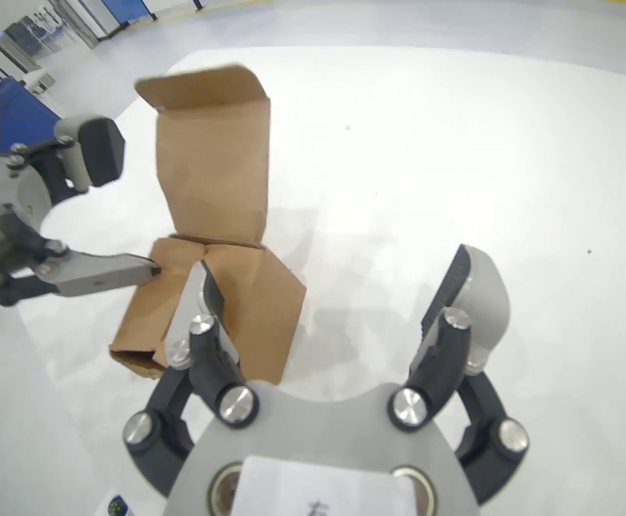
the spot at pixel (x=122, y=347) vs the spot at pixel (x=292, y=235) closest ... The spot at pixel (x=122, y=347).
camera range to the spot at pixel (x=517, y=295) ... 0.161m.
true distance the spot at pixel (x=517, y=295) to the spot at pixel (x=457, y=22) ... 2.258m.
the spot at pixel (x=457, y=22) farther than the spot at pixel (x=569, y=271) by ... 1.382m.
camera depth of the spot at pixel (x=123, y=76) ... 2.585m.
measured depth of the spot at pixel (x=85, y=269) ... 0.112m.
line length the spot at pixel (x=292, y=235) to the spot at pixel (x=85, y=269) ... 0.153m.
